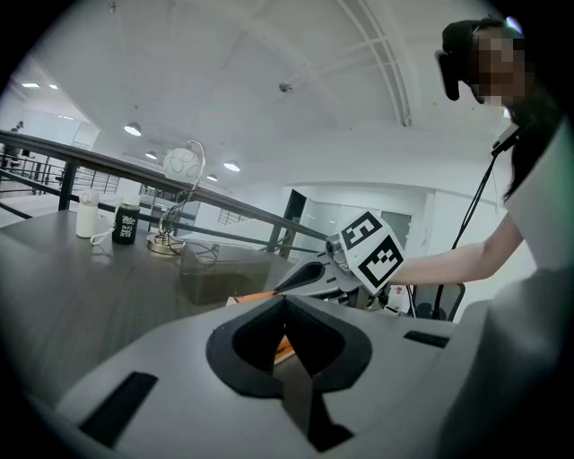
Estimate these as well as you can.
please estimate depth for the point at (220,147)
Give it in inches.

167.3 inches

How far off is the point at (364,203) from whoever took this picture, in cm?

378.9 centimetres

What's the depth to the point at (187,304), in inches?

8.0 inches

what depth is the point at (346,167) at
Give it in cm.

246.8 centimetres

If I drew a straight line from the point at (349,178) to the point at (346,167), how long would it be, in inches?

11.1 inches

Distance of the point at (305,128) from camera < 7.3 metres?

Yes

